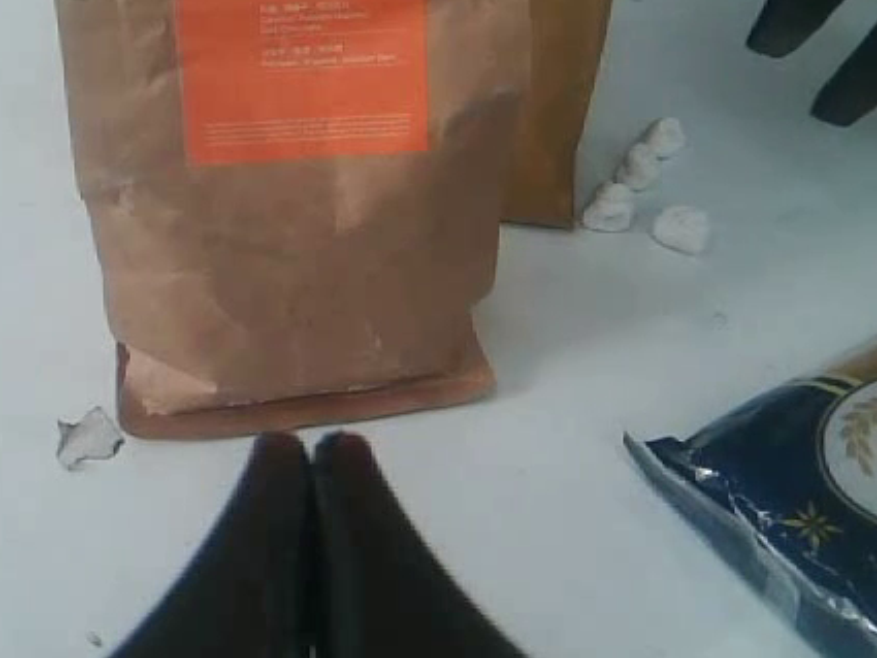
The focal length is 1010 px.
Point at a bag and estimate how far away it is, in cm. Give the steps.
Position in the image: (291, 5)
Opposite edges: (75, 151), (523, 96)
Size in the image = sqrt((523 - 75)^2 + (151 - 96)^2) = 451 px
Actual size: about 12.4 cm
Distance from the camera = focal length * actual size / size in the image = 1010 * 12.4 / 451 = 27.8 cm
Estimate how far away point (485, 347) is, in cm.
35.8
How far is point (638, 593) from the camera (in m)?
0.28
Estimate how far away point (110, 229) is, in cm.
27.8
